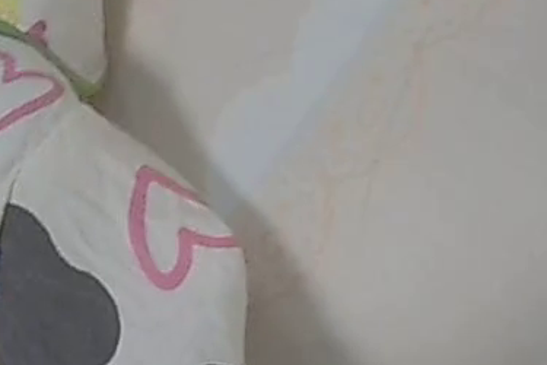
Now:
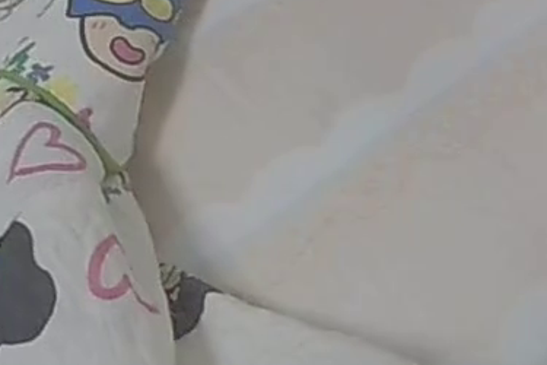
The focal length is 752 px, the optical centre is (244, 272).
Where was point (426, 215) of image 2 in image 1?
out of view
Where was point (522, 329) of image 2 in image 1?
out of view
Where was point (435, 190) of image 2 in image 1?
out of view
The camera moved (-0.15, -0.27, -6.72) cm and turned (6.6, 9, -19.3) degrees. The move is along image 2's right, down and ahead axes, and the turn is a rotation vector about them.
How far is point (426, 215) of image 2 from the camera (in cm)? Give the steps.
In image 1: out of view, so can't triangulate
Depth by eye ≈ 20.3 cm
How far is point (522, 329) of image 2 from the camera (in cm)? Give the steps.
In image 1: out of view, so can't triangulate
Depth by eye ≈ 18.5 cm
